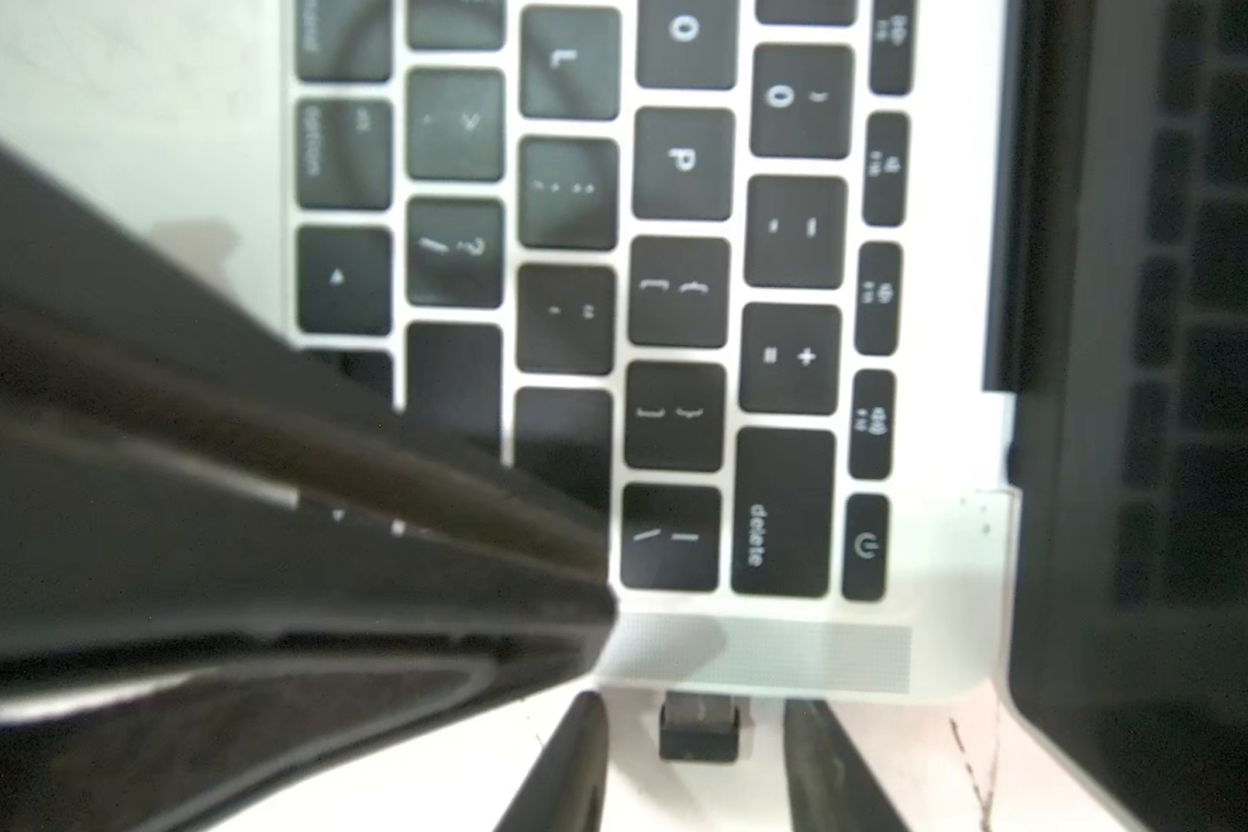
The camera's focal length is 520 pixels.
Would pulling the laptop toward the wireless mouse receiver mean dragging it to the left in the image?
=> yes
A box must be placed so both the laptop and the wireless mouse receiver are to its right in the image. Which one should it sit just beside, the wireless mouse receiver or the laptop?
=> the wireless mouse receiver
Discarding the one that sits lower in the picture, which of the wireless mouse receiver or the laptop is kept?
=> the laptop
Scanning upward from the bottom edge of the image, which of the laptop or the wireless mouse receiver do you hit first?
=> the wireless mouse receiver
